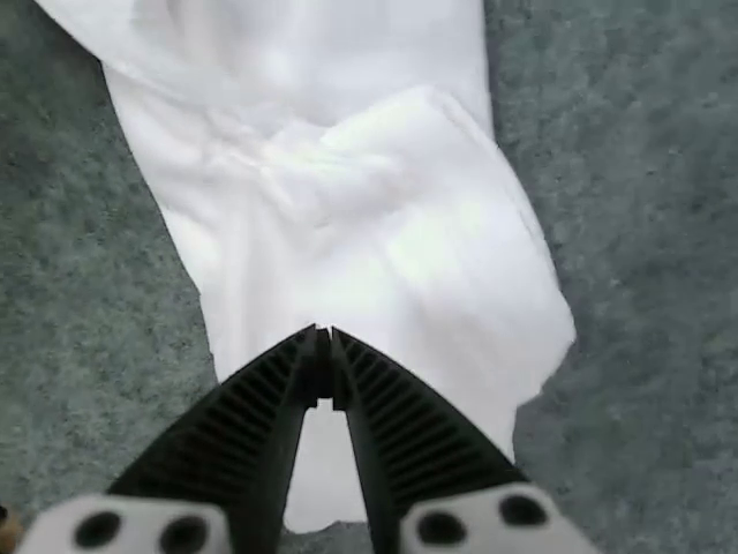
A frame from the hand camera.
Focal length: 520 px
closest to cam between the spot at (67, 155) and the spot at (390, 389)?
the spot at (390, 389)
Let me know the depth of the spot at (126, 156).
about 15.5 cm
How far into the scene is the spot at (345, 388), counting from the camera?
about 11.4 cm
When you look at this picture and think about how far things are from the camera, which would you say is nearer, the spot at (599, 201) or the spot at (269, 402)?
the spot at (269, 402)
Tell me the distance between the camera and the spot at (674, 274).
about 17.2 cm
